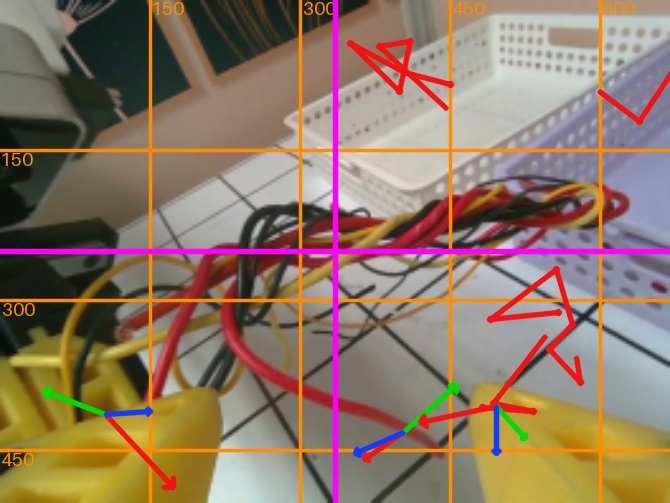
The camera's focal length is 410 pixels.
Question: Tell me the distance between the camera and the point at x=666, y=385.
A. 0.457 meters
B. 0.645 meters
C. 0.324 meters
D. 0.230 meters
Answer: D. 0.230 meters

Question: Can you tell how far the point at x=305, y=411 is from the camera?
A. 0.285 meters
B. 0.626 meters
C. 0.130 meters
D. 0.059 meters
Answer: A. 0.285 meters

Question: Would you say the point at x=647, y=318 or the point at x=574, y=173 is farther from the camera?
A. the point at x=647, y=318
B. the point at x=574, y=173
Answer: B. the point at x=574, y=173

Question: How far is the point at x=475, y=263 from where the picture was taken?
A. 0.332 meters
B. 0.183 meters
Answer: A. 0.332 meters

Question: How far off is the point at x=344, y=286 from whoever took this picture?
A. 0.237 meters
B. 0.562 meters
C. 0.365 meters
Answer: C. 0.365 meters

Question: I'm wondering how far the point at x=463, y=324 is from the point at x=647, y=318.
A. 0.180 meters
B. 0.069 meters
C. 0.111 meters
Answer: C. 0.111 meters

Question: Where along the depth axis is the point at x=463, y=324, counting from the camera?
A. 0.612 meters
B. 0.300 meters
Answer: B. 0.300 meters

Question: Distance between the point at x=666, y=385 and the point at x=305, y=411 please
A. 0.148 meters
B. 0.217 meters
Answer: B. 0.217 meters

